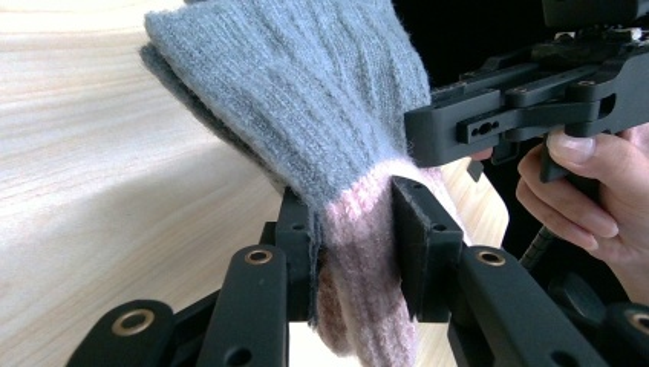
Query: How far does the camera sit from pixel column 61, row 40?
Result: Approximately 18.8 cm.
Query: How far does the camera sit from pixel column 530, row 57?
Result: Approximately 17.9 cm.
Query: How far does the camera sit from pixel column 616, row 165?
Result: Approximately 14.7 cm.
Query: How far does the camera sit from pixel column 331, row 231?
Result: Approximately 8.9 cm.
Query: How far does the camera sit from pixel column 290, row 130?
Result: Approximately 8.9 cm.
